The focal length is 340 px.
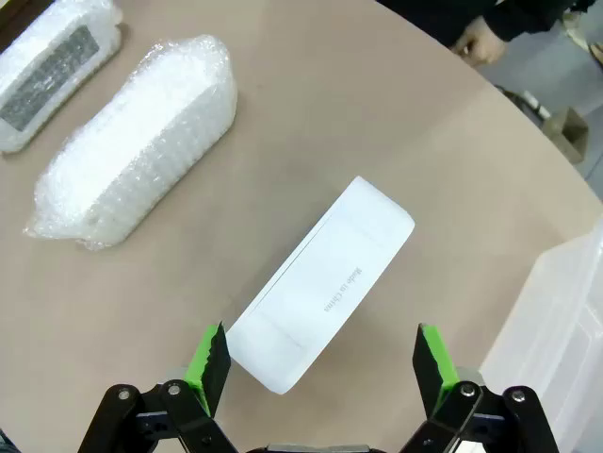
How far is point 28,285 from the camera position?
8.84 inches

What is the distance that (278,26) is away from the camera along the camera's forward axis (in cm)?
29.1

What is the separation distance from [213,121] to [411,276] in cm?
19.0

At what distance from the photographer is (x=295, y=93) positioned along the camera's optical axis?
278 mm

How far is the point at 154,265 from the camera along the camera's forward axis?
0.241 metres

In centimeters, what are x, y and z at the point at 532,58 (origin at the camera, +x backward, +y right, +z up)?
(-154.3, 140.7, 106.7)

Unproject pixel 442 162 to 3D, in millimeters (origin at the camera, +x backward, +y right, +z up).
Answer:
(-282, 124, 62)

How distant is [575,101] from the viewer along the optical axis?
154.6 centimetres

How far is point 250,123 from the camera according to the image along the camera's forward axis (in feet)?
0.882

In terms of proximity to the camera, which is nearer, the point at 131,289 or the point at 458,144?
the point at 131,289

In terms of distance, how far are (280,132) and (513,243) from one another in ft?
0.768

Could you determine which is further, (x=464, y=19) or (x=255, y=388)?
(x=464, y=19)

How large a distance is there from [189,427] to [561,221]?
377mm

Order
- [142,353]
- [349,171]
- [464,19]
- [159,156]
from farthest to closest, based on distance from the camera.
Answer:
1. [464,19]
2. [349,171]
3. [142,353]
4. [159,156]

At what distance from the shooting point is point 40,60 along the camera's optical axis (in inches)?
7.55

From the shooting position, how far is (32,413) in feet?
0.667

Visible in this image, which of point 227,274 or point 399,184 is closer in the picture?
point 227,274

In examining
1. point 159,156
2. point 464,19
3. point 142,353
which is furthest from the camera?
point 464,19

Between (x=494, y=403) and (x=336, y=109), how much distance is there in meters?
0.253

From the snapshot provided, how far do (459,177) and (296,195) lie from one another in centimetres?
14.8

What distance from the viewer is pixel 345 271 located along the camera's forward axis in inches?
7.25

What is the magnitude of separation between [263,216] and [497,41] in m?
0.459

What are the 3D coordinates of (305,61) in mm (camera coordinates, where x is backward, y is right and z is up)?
(-285, 3, 156)
